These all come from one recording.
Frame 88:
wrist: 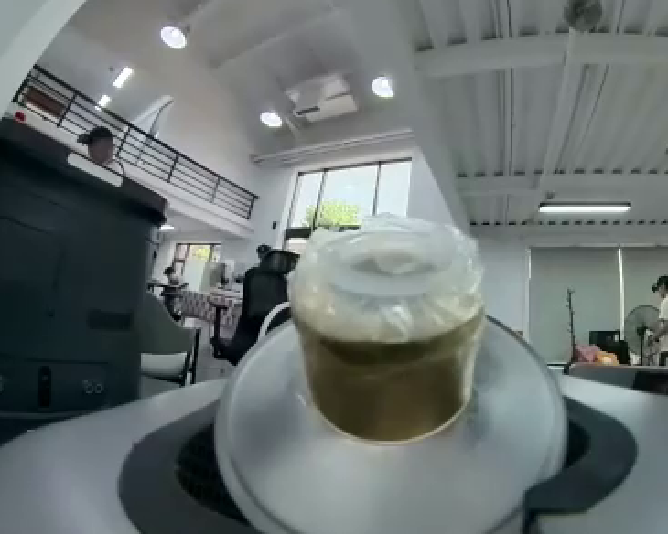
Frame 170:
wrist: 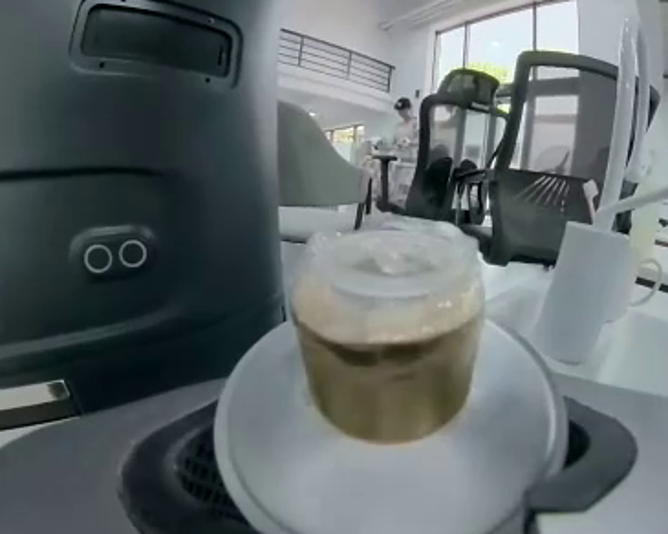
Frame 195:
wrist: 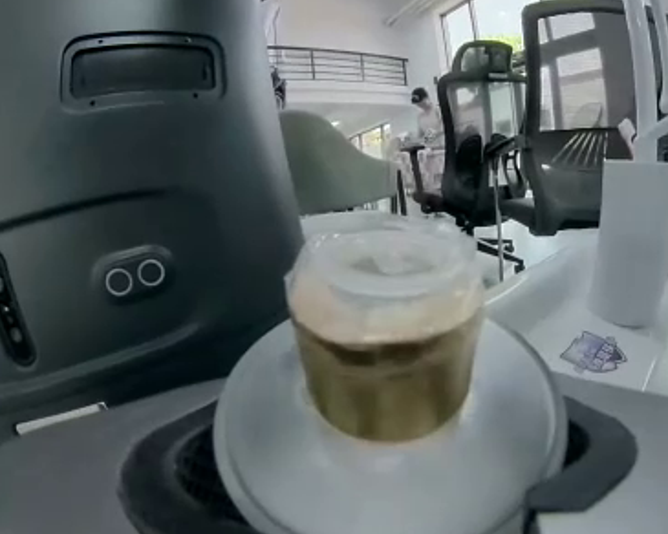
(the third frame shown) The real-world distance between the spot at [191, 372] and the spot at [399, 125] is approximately 7.3m.
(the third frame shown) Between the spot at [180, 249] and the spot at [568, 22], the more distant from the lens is the spot at [568, 22].
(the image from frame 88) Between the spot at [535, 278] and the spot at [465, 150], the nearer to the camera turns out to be the spot at [465, 150].
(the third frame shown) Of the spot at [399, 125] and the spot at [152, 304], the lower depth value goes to the spot at [152, 304].
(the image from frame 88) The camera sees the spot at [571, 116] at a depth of 1.6m.
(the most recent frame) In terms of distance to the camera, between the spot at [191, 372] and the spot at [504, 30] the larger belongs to the spot at [504, 30].
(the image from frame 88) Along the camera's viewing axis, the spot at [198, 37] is 4.6m out.
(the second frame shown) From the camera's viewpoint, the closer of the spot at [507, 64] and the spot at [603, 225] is the spot at [603, 225].
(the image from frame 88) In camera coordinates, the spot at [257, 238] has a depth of 7.4m.
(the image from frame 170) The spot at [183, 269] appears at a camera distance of 0.2m.
